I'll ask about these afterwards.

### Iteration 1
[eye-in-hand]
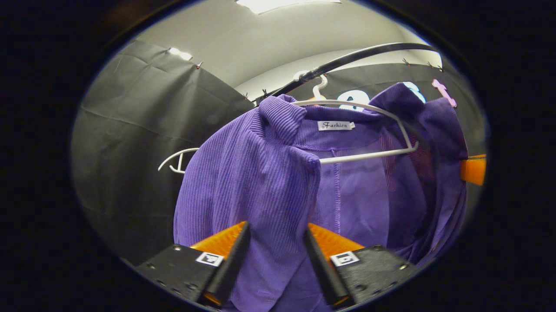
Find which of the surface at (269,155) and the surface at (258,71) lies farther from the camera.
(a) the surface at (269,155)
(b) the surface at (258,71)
b
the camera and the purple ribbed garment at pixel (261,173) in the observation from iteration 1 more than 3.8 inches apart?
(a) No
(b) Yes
b
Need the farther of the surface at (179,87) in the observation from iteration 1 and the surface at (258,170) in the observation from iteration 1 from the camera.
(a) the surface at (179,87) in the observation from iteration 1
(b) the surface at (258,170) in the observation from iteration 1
a

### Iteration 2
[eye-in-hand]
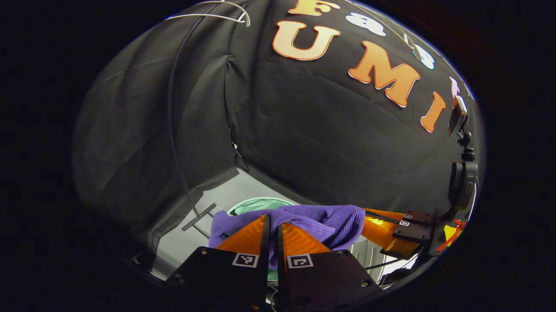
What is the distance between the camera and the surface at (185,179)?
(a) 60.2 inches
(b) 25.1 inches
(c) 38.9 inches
b
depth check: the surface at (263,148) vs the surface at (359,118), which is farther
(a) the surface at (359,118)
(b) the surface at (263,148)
b
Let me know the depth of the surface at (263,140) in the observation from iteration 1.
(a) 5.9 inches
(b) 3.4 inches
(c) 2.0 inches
a

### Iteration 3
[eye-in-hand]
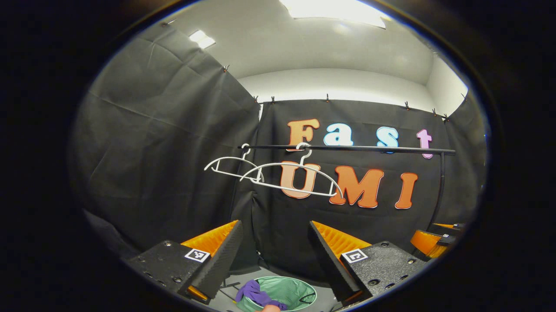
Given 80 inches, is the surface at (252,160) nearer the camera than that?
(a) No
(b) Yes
b
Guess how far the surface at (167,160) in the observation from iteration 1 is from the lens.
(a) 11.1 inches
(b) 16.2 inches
a
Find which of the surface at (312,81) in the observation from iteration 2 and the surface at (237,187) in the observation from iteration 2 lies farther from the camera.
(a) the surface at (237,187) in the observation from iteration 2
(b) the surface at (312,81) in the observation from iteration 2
a
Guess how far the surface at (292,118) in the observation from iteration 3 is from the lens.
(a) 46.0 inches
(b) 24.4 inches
a
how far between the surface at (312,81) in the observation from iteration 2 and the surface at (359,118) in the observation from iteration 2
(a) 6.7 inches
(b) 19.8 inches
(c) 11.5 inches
c
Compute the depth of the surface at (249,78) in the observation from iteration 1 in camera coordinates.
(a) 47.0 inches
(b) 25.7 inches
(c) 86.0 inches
c
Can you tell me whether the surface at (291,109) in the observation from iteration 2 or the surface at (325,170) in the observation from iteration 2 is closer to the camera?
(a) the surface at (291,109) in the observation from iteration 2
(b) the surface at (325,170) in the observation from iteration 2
a
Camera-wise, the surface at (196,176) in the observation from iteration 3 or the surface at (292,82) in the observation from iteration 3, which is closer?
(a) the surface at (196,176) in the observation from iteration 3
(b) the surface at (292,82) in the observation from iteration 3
a
